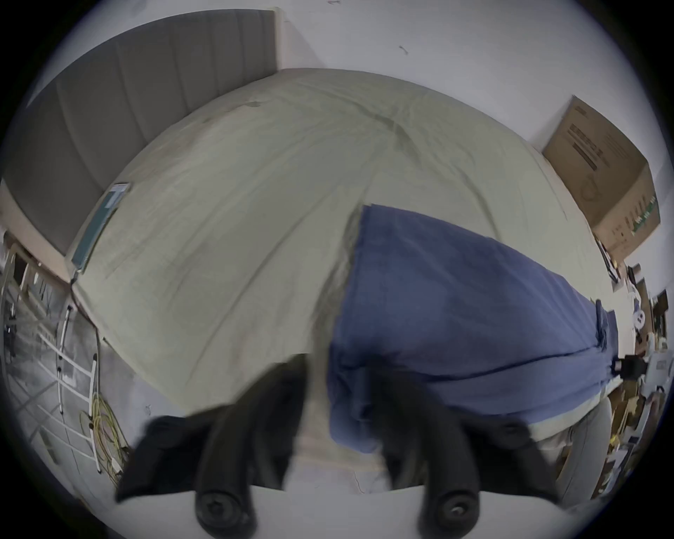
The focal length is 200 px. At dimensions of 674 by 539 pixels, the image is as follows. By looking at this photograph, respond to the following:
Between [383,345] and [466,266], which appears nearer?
[383,345]

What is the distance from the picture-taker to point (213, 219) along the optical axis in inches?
6.37

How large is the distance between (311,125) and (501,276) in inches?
12.75

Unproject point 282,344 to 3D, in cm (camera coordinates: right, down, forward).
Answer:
(-3.6, 4.8, 12.1)

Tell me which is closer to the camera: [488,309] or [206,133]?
[488,309]

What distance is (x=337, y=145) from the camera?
22.8cm

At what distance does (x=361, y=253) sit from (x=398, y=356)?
8.2cm

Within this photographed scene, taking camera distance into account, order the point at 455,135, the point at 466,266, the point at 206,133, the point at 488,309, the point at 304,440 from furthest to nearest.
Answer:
the point at 455,135
the point at 206,133
the point at 466,266
the point at 488,309
the point at 304,440

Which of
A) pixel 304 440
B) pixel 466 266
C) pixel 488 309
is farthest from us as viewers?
pixel 466 266

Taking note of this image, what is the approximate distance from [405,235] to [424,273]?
3.7 cm

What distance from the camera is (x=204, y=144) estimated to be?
0.230 meters

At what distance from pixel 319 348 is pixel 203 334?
0.279 ft

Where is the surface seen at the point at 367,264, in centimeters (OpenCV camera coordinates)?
(2.3, -0.5, 14.9)

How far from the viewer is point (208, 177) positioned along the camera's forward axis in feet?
0.624

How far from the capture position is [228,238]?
0.153 metres

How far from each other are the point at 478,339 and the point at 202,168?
355mm

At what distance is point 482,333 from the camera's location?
0.135m

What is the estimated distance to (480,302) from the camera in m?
0.148

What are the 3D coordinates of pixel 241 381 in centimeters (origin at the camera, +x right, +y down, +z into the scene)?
(-6.2, 7.2, 10.7)

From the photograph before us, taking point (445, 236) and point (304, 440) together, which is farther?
point (445, 236)

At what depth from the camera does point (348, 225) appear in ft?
0.547

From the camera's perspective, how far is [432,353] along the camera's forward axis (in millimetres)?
131

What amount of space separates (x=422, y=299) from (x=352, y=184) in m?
0.131
